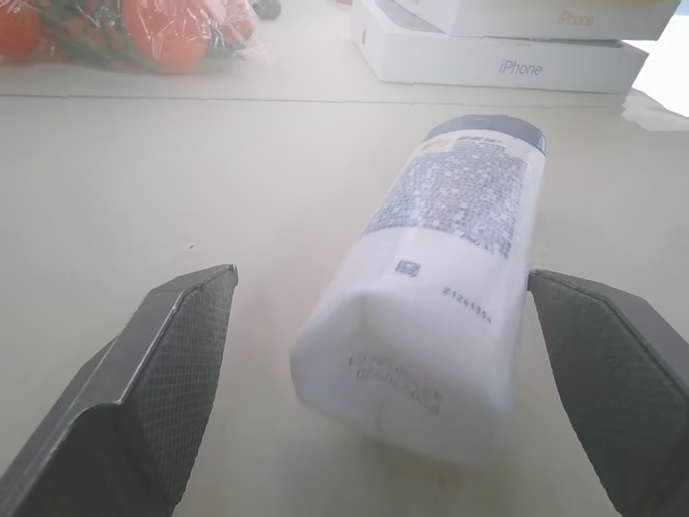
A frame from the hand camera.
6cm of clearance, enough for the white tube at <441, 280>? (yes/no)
Yes.

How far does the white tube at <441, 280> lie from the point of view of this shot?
8.0cm.

